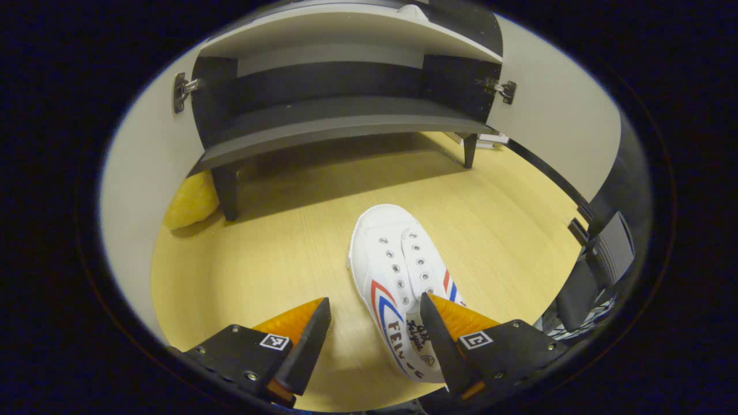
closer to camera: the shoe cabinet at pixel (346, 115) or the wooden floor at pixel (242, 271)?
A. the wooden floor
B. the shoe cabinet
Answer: A
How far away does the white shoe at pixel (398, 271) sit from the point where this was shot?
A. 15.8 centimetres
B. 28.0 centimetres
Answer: A
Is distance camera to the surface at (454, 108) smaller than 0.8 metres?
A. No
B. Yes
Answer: B
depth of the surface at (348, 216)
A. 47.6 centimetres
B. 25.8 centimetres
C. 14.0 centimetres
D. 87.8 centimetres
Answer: B
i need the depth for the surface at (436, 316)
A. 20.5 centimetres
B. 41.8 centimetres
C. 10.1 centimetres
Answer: C
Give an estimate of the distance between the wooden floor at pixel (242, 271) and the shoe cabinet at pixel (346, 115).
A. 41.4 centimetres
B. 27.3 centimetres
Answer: B
